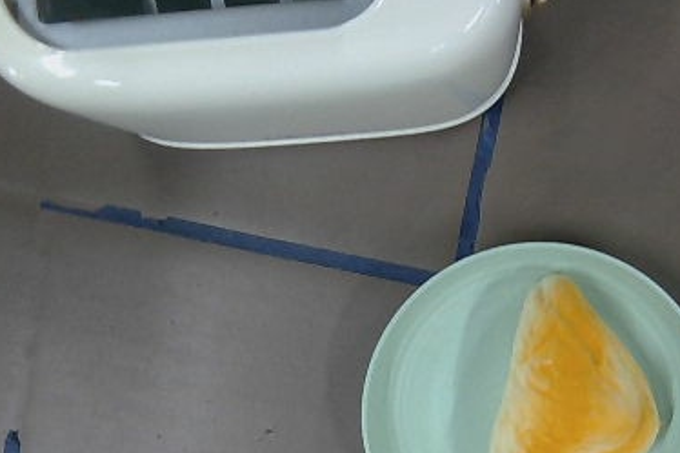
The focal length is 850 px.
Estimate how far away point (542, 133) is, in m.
0.478
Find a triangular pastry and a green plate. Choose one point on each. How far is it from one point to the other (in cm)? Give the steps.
Triangular pastry: at (579, 422), depth: about 44.7 cm
Green plate: at (437, 373), depth: about 48.9 cm
Gap across the image: about 7.9 cm
Depth gap = 48.9 - 44.7 = 4.2 cm
Straight-line distance = sqrt(gap across the image^2 + depth gap^2) = sqrt(7.9^2 + 4.2^2) = 8.9 cm
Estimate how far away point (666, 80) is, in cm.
47.0
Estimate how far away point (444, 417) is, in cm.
49.3
